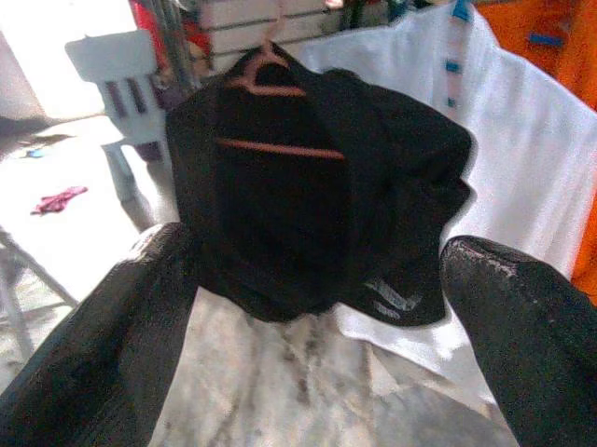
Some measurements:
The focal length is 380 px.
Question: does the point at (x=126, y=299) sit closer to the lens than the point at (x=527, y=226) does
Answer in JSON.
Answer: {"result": true}

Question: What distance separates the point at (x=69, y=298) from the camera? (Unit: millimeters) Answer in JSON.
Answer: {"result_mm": 901}

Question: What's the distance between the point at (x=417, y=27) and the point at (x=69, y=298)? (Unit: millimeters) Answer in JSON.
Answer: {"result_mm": 929}

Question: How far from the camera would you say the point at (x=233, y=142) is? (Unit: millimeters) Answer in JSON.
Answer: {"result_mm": 416}

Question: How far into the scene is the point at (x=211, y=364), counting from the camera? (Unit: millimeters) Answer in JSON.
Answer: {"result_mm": 943}

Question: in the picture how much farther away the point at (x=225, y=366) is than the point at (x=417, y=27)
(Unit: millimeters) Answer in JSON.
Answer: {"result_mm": 512}

